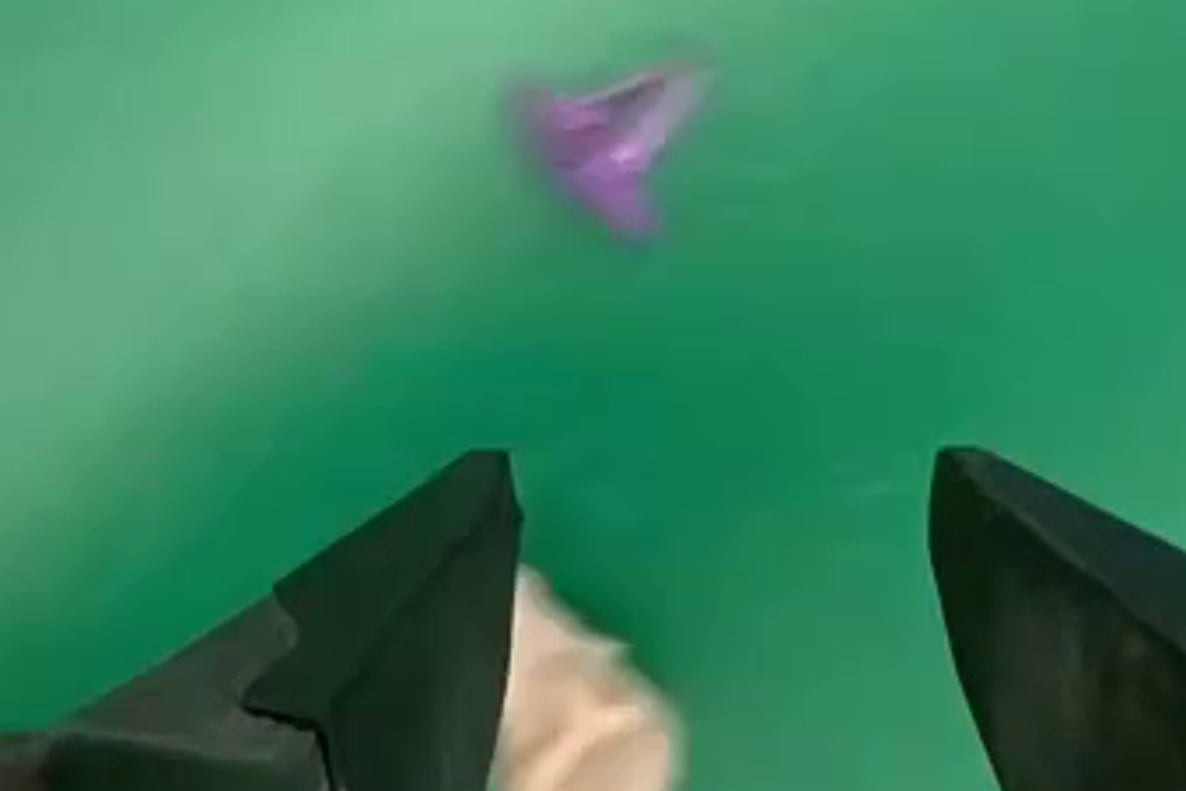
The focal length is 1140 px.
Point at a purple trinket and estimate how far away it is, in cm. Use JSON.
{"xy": [610, 141], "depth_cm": 10.3}
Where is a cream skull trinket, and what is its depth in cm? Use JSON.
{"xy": [582, 736], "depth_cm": 10.5}
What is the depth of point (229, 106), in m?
0.096
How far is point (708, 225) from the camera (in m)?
0.106
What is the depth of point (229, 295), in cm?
9.8
